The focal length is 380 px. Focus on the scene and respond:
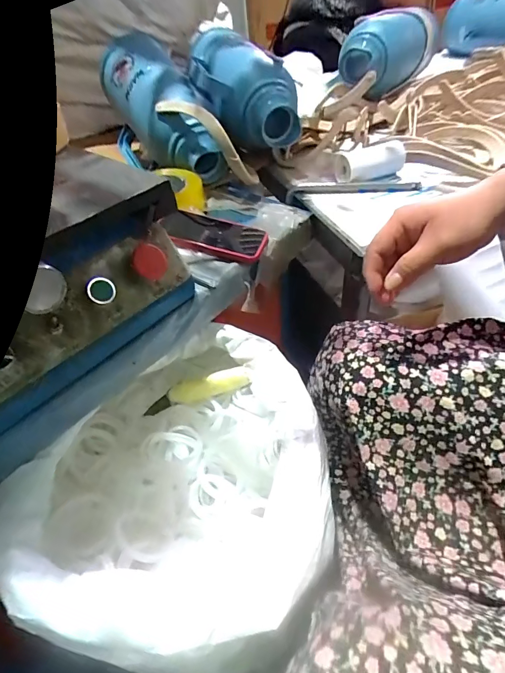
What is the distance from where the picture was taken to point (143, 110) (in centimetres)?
68.5

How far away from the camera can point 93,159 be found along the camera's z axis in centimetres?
46.4

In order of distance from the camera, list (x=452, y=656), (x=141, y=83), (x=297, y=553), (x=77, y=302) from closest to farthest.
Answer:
(x=452, y=656) → (x=297, y=553) → (x=77, y=302) → (x=141, y=83)

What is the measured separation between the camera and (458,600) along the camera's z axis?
0.30 metres

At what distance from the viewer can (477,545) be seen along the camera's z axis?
0.37 meters

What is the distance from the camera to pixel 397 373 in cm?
39.1

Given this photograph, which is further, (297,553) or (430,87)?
(430,87)

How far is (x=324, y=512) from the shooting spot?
1.288 ft

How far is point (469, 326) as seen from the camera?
0.42m

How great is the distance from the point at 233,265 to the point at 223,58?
0.46 meters

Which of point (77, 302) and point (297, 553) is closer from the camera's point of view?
point (297, 553)

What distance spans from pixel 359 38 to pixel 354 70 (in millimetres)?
57

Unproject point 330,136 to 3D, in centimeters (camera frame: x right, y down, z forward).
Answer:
(17.8, -45.8, 87.4)

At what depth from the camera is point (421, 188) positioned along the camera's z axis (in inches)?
25.24

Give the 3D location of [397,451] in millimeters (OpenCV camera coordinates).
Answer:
(151, 120, 399)

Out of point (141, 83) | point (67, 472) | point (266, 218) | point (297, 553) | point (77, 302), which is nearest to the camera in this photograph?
point (297, 553)

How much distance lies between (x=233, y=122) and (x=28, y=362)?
564 millimetres

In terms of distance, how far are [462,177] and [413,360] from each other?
0.43 meters

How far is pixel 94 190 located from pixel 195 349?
252 millimetres

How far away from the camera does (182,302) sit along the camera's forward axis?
1.657 ft

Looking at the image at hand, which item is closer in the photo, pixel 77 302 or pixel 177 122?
pixel 77 302

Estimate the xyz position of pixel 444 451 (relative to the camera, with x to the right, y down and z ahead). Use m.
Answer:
(0.194, 0.116, 0.388)

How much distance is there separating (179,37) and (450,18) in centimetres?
67.5
